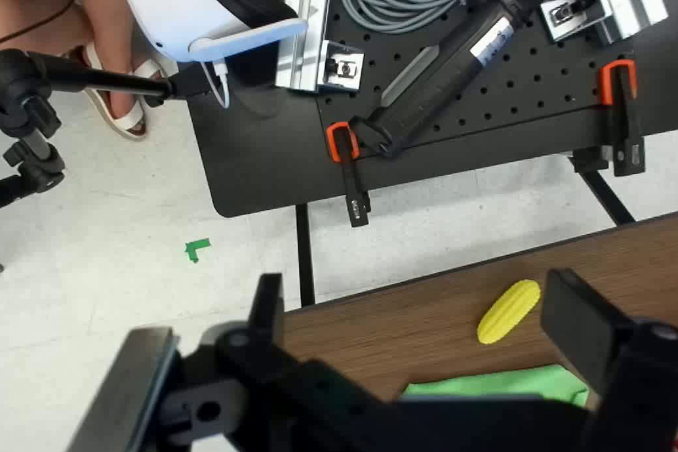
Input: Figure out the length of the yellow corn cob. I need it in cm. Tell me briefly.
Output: Roughly 10.2 centimetres.
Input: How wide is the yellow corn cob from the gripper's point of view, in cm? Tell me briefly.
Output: Approximately 4.0 centimetres.
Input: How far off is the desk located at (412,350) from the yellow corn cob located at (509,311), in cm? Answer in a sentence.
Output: I'd say 12.9 centimetres.
